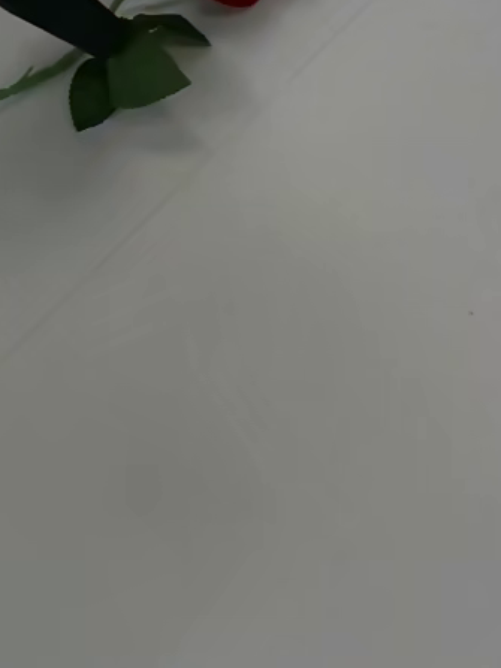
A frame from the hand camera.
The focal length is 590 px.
Which of pixel 407,260 and pixel 154,278 is at the greater distance from the camera?

pixel 154,278

Is distance camera to pixel 195,265 smaller than 0.5 meters? (yes/no)

yes

For pixel 198,93 and pixel 417,159, whose distance to the camera is larger?

pixel 198,93

Can you tell how far pixel 266,401 is from the camera (metres)? A rough figure will do.

0.29 meters

What's the distance from my viewpoint to pixel 145,585 (metres)? A rough figure will do.

0.29 meters

